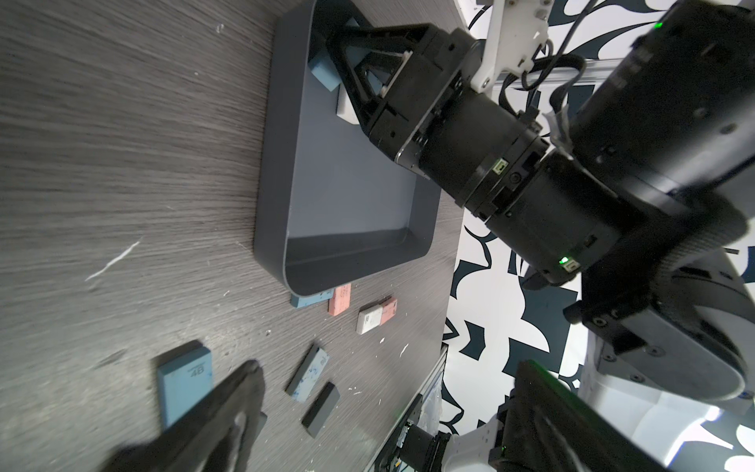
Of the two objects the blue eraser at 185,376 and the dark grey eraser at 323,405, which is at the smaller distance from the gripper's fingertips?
the blue eraser

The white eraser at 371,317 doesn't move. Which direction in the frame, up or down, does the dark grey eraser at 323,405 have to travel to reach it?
up

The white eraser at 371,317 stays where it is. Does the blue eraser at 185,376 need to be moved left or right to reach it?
right

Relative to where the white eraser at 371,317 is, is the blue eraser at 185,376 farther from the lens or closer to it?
closer

